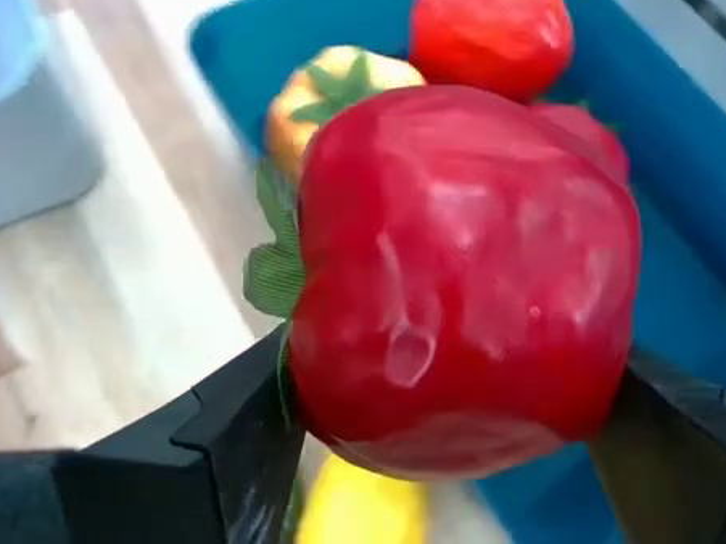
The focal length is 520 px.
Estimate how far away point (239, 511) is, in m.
0.07
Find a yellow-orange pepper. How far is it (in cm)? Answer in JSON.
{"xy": [335, 84], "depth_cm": 22.5}
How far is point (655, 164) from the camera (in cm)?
27.5
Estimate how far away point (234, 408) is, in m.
0.07
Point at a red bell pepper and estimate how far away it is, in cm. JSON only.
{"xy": [462, 271], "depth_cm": 6.7}
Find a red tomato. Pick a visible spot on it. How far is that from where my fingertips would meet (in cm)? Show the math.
Where the fingertips would meet: at (442, 349), depth ≈ 10.9 cm
Red tomato: at (493, 24), depth ≈ 23.8 cm
Ahead = object depth − fingertip depth = 23.8 − 10.9 = 12.9 cm
Right of the fingertips ≈ 3.6 cm
Down from the fingertips ≈ -12.6 cm
Total distance = √(ahead² + right² + down²) = √(12.9² + 3.6² + (-12.6)²) = 18.4 cm
